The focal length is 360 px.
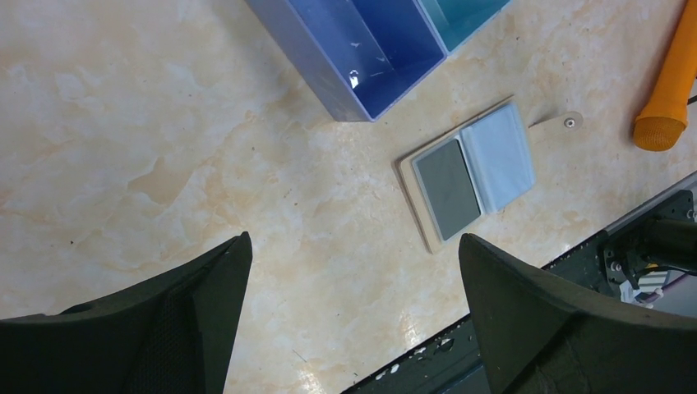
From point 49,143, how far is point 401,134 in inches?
10.19

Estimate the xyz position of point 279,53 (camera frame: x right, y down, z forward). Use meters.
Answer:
(-0.057, -0.110, 0.272)

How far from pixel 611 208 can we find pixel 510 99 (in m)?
0.232

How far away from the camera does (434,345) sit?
37.6 cm

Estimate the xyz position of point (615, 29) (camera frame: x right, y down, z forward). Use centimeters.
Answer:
(30.9, -19.8, 41.5)

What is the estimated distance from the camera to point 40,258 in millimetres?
232

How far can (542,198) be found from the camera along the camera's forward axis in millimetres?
408

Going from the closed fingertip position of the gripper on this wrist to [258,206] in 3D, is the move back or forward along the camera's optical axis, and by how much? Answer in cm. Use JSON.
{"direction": "forward", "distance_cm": 13.4}

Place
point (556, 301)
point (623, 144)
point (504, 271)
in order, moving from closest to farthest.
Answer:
point (556, 301) → point (504, 271) → point (623, 144)

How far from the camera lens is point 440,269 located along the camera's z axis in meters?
0.365

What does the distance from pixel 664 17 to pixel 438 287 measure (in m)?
0.452

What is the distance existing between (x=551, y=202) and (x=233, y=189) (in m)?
0.356

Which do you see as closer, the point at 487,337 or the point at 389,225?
the point at 487,337

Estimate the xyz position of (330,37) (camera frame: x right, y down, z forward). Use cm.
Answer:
(-1.9, -12.7, 28.2)

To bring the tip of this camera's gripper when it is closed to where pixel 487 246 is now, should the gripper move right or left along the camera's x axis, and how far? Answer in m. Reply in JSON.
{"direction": "right", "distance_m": 0.047}

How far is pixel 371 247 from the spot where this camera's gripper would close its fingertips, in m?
0.183

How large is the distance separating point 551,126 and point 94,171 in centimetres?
42.8

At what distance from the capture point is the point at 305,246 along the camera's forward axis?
303mm

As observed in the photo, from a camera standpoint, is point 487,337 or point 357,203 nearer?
point 487,337

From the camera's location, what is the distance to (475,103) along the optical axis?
35.2 centimetres

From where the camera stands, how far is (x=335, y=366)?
0.334 meters

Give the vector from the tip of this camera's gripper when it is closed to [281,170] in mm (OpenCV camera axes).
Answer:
(-59, -41, 137)

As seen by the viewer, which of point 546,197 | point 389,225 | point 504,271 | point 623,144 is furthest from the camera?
point 623,144

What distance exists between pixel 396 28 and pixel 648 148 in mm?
386

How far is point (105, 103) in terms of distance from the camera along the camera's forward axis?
0.765 ft

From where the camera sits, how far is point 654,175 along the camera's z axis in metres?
0.489

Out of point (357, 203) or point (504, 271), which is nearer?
point (504, 271)
